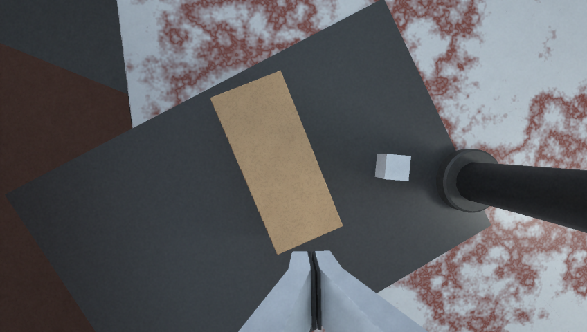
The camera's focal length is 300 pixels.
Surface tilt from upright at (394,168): 90 degrees
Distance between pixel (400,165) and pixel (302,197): 14 centimetres
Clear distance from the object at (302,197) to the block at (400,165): 8 centimetres
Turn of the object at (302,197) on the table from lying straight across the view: 68 degrees
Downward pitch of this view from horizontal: 83 degrees
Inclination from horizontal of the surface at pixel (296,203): 0 degrees
